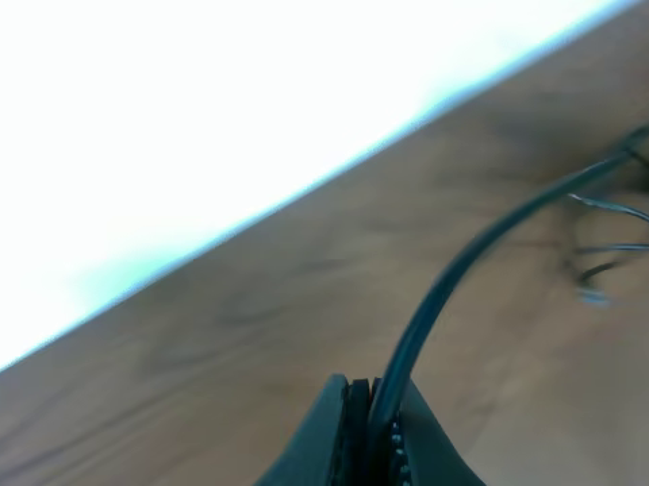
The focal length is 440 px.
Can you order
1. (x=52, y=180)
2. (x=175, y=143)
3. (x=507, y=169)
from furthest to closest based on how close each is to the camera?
(x=507, y=169) > (x=175, y=143) > (x=52, y=180)

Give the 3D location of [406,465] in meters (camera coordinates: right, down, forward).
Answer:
(0.012, 0.031, 0.060)

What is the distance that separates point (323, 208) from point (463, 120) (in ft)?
0.795

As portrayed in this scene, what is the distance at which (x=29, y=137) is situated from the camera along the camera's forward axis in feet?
1.213

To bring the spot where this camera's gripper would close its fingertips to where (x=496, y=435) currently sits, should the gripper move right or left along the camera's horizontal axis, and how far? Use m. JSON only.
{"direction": "right", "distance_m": 0.150}

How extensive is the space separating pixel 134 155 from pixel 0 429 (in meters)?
0.312

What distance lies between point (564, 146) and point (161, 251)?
52.9cm

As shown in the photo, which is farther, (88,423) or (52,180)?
(88,423)

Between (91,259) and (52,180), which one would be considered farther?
(91,259)

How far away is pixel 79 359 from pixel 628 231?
63.5 centimetres

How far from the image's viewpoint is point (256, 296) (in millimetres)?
511

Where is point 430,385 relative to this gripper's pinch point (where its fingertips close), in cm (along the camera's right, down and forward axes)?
(9.6, 10.7, 32.9)

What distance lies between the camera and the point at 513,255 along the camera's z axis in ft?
1.588

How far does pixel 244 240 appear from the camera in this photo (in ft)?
1.826

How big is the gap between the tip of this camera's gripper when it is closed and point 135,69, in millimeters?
370

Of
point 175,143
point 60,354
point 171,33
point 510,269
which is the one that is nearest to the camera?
point 171,33

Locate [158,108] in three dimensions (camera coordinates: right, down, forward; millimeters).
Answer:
(-147, -121, 410)

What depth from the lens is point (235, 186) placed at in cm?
52.6

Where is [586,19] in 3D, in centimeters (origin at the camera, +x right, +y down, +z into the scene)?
(44.2, -38.0, 69.6)

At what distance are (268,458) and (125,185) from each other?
29.4 cm

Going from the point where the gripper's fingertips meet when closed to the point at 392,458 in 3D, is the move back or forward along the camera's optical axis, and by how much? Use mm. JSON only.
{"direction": "back", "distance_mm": 25}

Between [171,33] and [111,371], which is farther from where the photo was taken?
[111,371]

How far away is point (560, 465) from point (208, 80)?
1.546ft

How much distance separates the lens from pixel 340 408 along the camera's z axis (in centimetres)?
7.5

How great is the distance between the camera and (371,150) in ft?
1.992

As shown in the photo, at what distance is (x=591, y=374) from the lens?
0.401 meters

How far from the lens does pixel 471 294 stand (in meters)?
0.467
